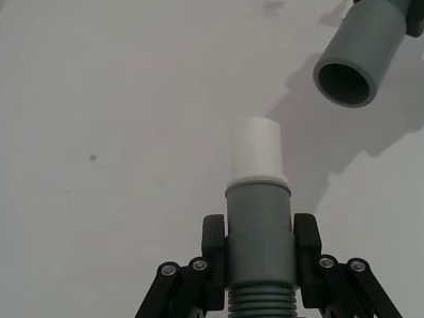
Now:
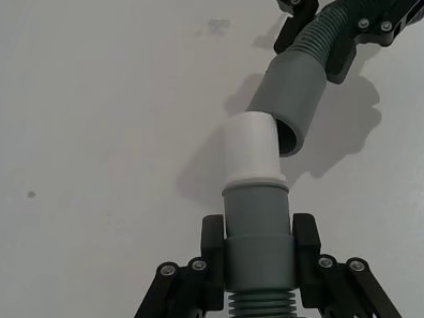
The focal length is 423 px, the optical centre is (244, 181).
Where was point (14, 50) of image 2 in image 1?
[84, 28]
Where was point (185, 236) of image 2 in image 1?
hidden
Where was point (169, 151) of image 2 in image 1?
[228, 126]
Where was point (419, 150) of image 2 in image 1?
out of view
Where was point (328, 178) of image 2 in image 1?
[385, 157]
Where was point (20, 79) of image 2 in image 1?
[90, 55]
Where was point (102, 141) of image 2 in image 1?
[164, 115]
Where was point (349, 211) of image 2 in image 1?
[405, 191]
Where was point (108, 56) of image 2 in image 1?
[172, 34]
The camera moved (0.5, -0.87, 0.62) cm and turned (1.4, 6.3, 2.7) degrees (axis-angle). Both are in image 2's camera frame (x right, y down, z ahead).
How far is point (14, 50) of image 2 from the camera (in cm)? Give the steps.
In image 1: (84, 28)
Lens distortion: small
With the camera's turn undone = (84, 28) rotated by (-1.4, -6.3, -2.7) degrees = (23, 41)
Disparity in x = 23 − 14 = 9 px, too small to triangulate
Estimated depth ≈ 32.9 cm
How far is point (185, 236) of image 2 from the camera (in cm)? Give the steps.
In image 1: hidden, so can't triangulate
Estimated depth ≈ 23.3 cm
